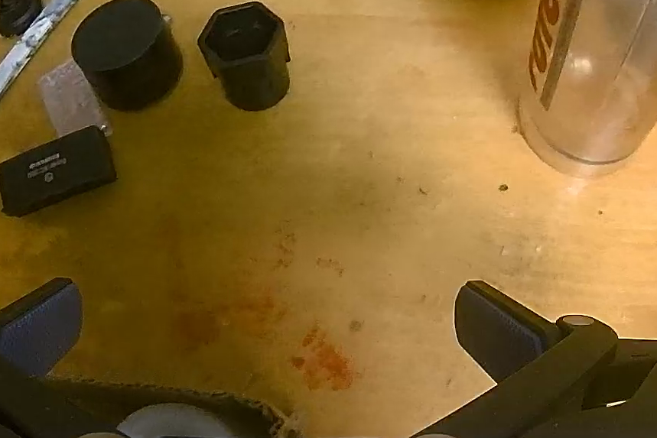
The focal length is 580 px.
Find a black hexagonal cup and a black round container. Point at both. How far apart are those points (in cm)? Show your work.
Black hexagonal cup: pixel (245, 65), depth: about 28.5 cm
Black round container: pixel (128, 63), depth: about 30.4 cm
Difference across the image: about 6.5 cm
Depth difference = 30.4 - 28.5 = 1.9 cm
Distance = sqrt(difference across the image^2 + depth difference^2) = sqrt(6.5^2 + 1.9^2) = 6.8 cm
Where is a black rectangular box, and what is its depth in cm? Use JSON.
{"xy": [56, 169], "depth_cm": 30.5}
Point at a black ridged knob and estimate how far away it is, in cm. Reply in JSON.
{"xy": [14, 9], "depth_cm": 38.7}
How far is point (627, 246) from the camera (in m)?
0.24
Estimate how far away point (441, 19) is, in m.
0.33
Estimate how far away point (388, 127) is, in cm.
30.3
